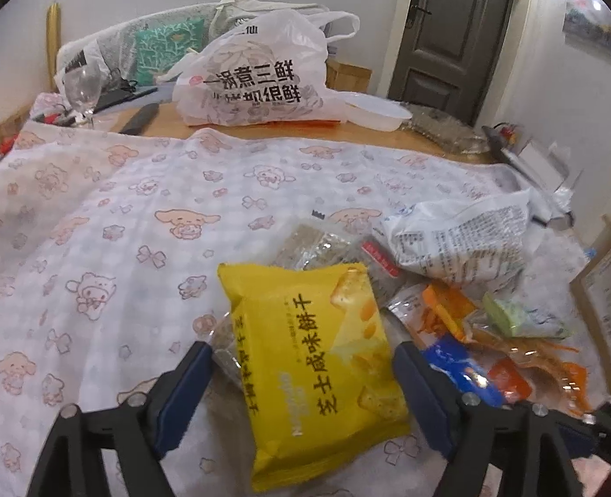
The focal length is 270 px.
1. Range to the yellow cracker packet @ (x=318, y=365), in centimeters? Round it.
10 cm from the camera.
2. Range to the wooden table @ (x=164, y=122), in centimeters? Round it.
35 cm from the camera.
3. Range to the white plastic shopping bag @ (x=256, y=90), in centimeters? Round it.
29 cm from the camera.
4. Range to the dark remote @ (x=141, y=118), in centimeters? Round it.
35 cm from the camera.
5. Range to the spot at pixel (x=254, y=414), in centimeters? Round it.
8 cm from the camera.
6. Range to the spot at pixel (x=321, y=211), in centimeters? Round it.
22 cm from the camera.
